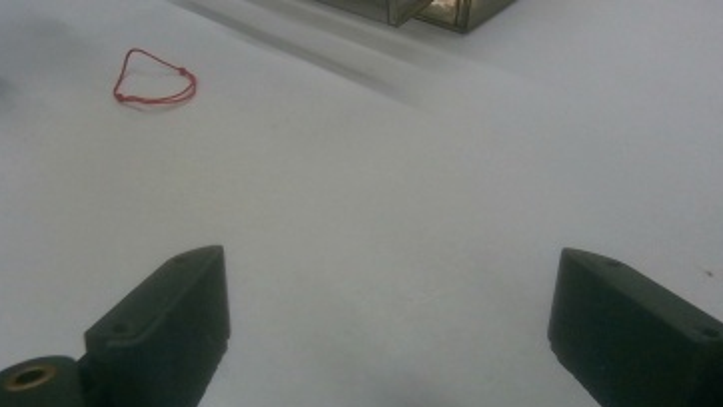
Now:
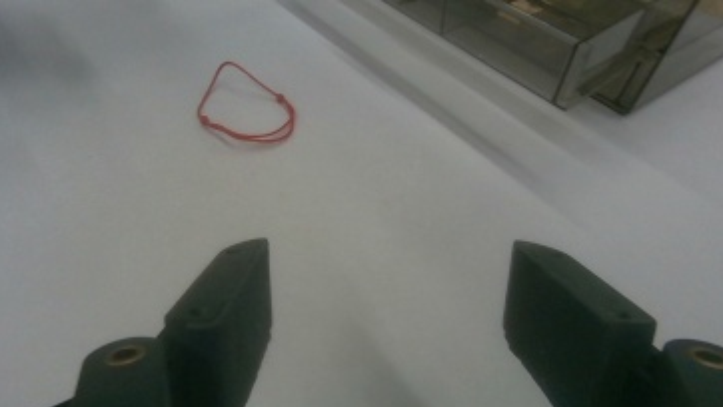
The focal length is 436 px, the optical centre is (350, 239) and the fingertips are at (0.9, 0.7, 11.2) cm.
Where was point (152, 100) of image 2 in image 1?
[72, 91]
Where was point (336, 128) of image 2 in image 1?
[232, 83]
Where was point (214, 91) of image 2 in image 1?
[125, 74]
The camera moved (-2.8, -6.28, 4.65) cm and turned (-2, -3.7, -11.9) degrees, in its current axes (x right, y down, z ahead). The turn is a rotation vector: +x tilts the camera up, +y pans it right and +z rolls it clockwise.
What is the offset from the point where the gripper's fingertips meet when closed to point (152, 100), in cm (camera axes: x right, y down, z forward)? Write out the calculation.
Match in image 1: (72, 91)
Lens distortion: small
Corrected for the turn = (72, 91) rotated by (2, 3.7, 11.9) degrees = (143, 29)
Parallax in y = 29 - 100 = -71 px
Pixels from centre = 29 - 239 = -210 px
Depth = (focal length · move down - pixels from centre · move ahead) / parallax = (436 · (-6.28) - (-210) · 4.65) / (-71) = (-2738.08 - (-976.5)) / (-71) = -1761.58 / (-71) = 24.8 cm
Right of the camera ≈ -11.4 cm
Down from the camera ≈ -8.0 cm
From the fingertips = (right, down, depth) - fingertips = (-11.4, -8.0, 24.8) - (0.9, 0.7, 11.2) = (-12.3, -8.7, 13.6) cm
Between the fingers? no
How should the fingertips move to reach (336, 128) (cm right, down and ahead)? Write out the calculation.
Match in image 1: (232, 83)
Lens distortion: small
Corrected for the turn = (232, 83) rotated by (2, 3.7, 11.9) degrees = (296, 50)
Parallax in y = 50 - 128 = -78 px
Pixels from centre = 50 - 239 = -189 px
Depth = (focal length · move down - pixels from centre · move ahead) / parallax = (436 · (-6.28) - (-189) · 4.65) / (-78) = (-2738.08 - (-878.85)) / (-78) = -1859.23 / (-78) = 23.8 cm
Right of the camera = (x - centre x) · depth / focal length = (336 - 350) · 23.8 / 436 = -0.8 cm
Down from the camera = (y - centre y) · depth / focal length = (128 - 239) · 23.8 / 436 = -6.1 cm
From the fingertips = (right, down, depth) - fingertips = (-0.8, -6.1, 23.8) - (0.9, 0.7, 11.2) = (-1.7, -6.8, 12.6) cm
Between the fingers? no
